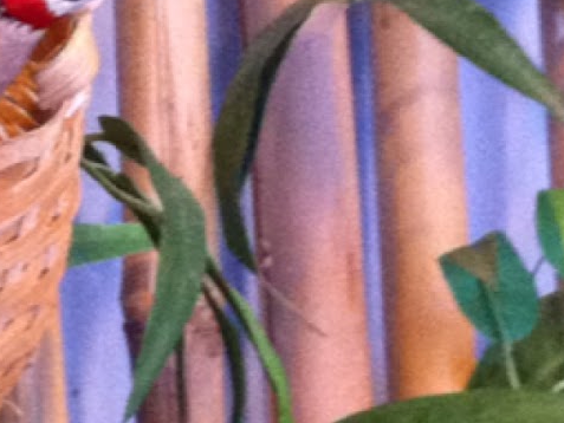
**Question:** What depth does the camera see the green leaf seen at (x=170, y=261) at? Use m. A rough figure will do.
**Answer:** About 0.51 meters.

